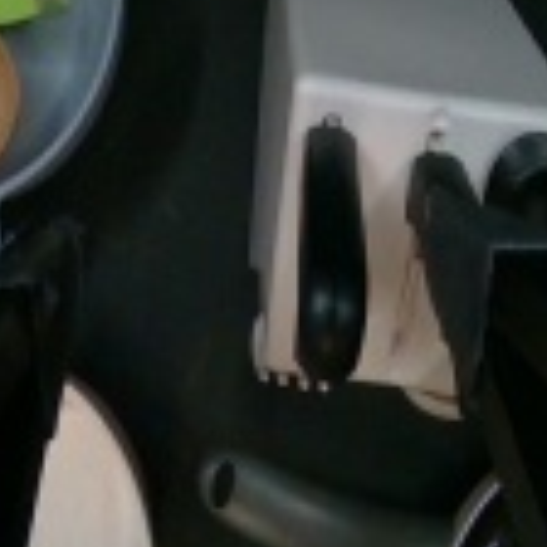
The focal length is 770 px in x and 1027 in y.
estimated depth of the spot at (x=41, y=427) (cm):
12.3
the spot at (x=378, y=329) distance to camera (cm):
19.3
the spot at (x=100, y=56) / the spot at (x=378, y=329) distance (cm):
15.1
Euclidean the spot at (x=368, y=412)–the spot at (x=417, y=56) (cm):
14.5
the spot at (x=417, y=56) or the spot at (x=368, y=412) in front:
spot at (x=417, y=56)
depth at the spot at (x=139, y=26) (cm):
31.3
